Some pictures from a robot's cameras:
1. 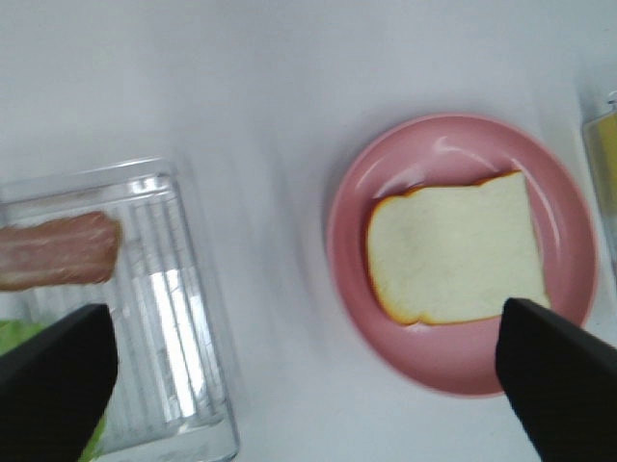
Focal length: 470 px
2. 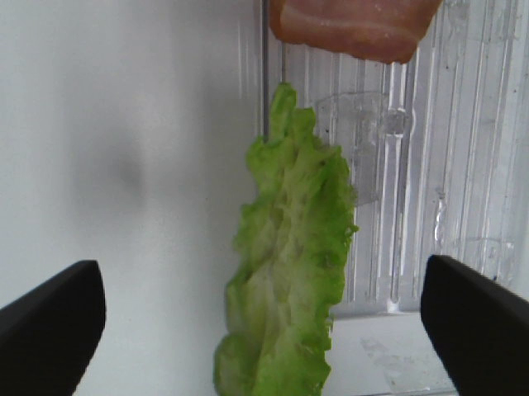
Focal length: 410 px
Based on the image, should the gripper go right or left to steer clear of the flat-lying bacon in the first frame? Right.
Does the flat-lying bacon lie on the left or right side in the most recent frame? Right.
